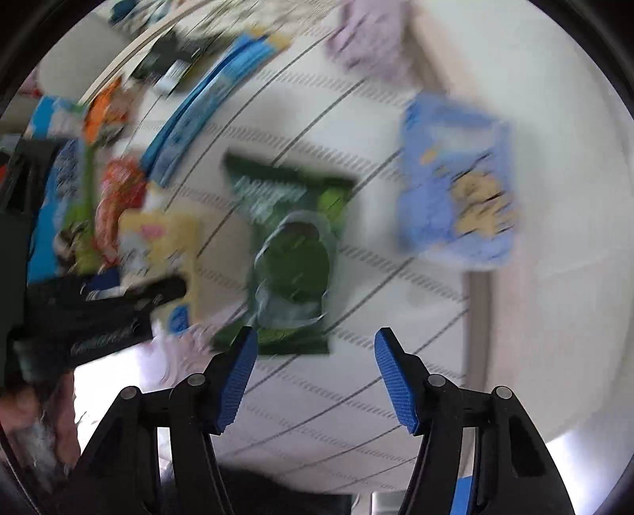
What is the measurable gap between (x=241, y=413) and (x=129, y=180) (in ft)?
0.798

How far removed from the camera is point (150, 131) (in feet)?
0.571

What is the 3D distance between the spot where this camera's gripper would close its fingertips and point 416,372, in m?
0.063

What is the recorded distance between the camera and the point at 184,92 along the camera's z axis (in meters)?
0.160

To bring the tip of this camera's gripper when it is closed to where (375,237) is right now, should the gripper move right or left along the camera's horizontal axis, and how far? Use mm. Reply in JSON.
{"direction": "right", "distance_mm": 36}

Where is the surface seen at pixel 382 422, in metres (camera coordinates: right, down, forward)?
(0.057, 0.130, 0.171)

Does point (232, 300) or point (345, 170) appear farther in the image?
point (232, 300)

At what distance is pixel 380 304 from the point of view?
15.5 centimetres

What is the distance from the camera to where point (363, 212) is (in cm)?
14.8

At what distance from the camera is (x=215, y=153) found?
0.163 m

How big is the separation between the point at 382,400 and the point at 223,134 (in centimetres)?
24.2

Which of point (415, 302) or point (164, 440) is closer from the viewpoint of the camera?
point (415, 302)

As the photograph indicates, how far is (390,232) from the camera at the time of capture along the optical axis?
14.6 cm

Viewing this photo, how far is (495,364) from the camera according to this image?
14.3 cm

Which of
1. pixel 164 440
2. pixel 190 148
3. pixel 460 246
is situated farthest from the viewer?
pixel 164 440

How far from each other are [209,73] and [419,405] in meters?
0.270

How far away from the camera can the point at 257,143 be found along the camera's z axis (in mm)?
155

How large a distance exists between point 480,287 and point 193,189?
22.6cm

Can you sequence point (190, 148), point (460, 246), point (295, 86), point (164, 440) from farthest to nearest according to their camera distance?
point (164, 440) → point (190, 148) → point (295, 86) → point (460, 246)

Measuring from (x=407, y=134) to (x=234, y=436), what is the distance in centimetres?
30.7

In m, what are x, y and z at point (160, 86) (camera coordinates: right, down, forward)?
(-0.162, -0.191, 0.163)

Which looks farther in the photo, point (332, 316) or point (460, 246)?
point (332, 316)

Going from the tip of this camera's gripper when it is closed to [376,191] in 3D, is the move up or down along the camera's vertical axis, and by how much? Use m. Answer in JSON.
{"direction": "up", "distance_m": 0.085}

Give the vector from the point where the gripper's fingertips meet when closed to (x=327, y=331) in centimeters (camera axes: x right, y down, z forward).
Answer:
(0.8, 0.7, 3.7)

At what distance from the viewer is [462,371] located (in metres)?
0.151

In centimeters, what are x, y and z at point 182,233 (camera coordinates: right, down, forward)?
(-9.6, -2.6, 15.8)

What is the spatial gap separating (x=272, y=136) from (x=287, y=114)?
20mm
